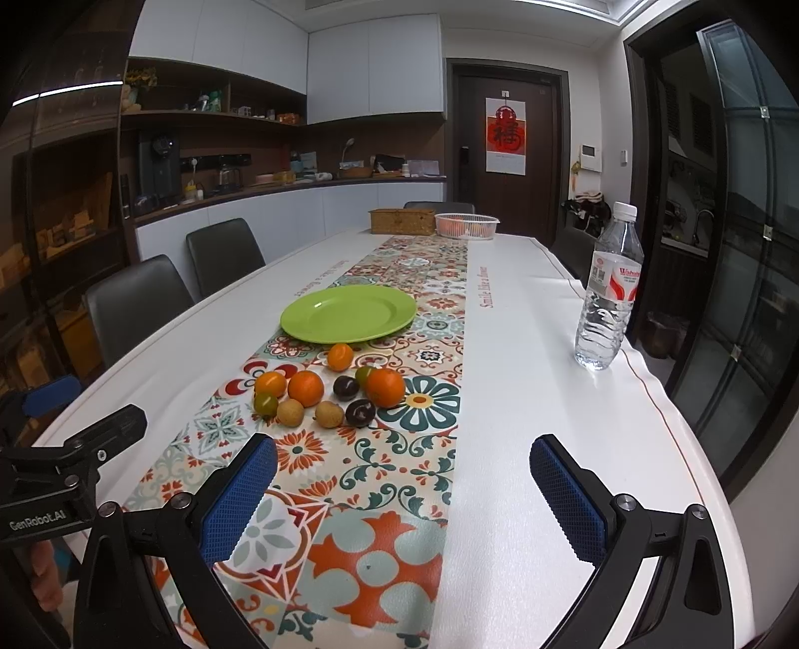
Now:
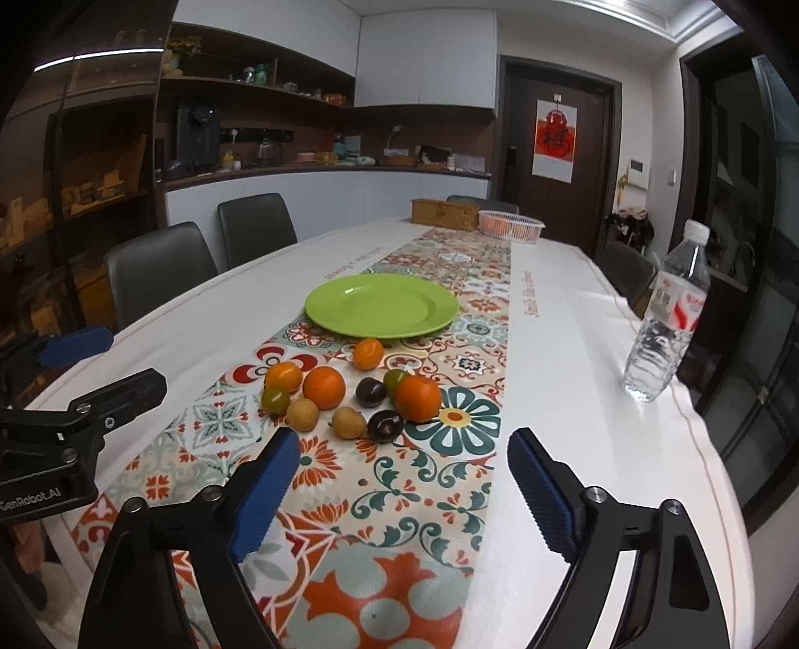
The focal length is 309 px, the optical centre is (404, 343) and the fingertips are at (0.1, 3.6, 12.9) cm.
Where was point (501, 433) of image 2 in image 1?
[461, 409]
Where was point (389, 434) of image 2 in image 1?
[364, 419]
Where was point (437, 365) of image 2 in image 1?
[401, 360]
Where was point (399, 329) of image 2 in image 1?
[366, 333]
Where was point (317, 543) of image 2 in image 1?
[314, 513]
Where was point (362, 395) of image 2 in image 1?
[338, 391]
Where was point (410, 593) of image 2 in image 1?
[396, 545]
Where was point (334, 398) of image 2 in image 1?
[315, 396]
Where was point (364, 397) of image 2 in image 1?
[341, 393]
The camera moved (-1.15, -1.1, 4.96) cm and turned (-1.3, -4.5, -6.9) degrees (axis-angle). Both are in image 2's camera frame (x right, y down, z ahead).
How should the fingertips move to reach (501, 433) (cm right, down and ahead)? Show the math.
Match in image 1: (461, 409)
Lens distortion: too large to triangulate
Depth ≈ 25.8 cm
Right of the camera ≈ 8.7 cm
Down from the camera ≈ 8.0 cm
Offset = (right, down, depth) - fingertips = (8.7, 8.0, 25.8) - (0.1, 3.6, 12.9) = (8.6, 4.4, 12.9) cm
Between the fingers? no
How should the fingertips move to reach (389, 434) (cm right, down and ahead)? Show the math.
Match in image 1: (364, 419)
Lens distortion: small
Corrected for the turn = (364, 419) rotated by (1.3, 4.5, 6.9) degrees = (380, 407)
Shift in y = 407 - 434 = -27 px
Pixels from centre = 407 - 343 = 64 px
Depth = (focal length × move down - pixels from centre × move ahead) / shift = (309 × (-1.1) - 64 × 4.96) / (-27) = (-339.9 - 317.44) / (-27) = -657.34 / (-27) = 24.3 cm
Right of the camera ≈ -1.2 cm
Down from the camera ≈ 7.4 cm
Offset = (right, down, depth) - fingertips = (-1.2, 7.4, 24.3) - (0.1, 3.6, 12.9) = (-1.3, 3.8, 11.4) cm
Between the fingers? no
